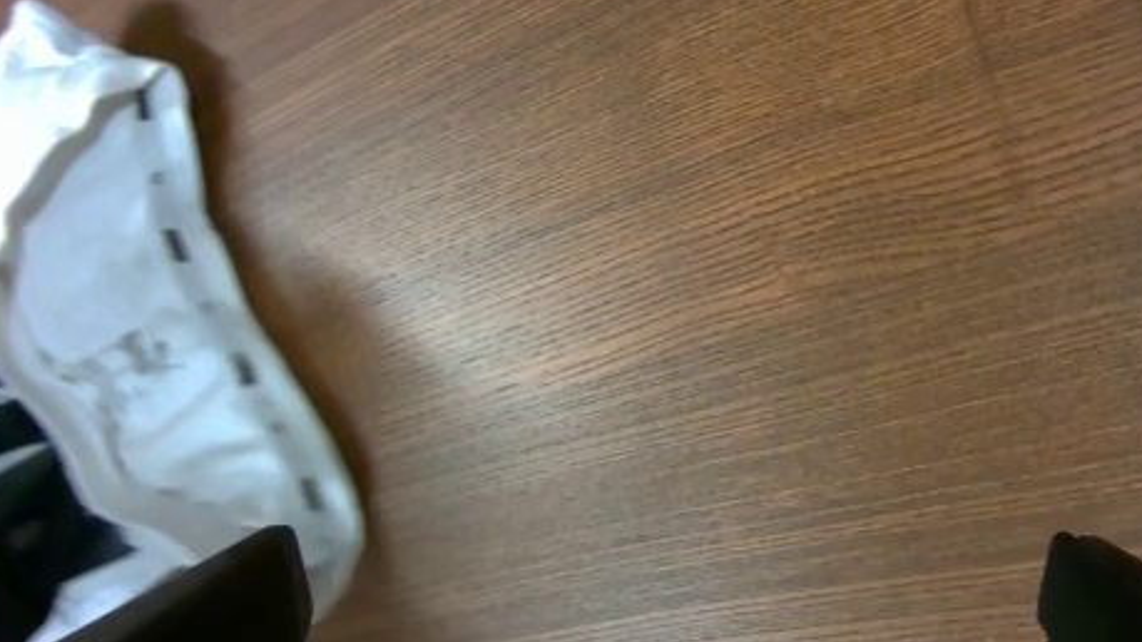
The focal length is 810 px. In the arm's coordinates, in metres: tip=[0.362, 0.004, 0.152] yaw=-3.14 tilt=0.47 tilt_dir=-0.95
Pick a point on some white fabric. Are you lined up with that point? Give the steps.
White fabric: pixel (110, 327)
Spot straight below the gripper: (842, 361)
Error right in the picture ≈ -0.253 m
Error up in the picture ≈ 0.004 m
Picture right, in the arm's axes = (cos(yaw), sin(yaw)) = (cos(-3.14), sin(-3.14)) = (-1.000, -0.002)
Picture up, in the arm's axes = (-sin(yaw), cos(yaw)) = (0.002, -1.000)
Move = error right · picture right + error up · picture up = -0.253 · (-1.000, -0.002) + 0.004 · (0.002, -1.000) = (0.253, -0.003) m
Target = tip + move = (0.362, 0.004) + (0.253, -0.003) = (0.615, 0.001) m
Length of the move = √(0.253² + (-0.003)²) = 0.253 m
Lined up (within 0.02 m)? 0.253 ≥ 0.02, so no
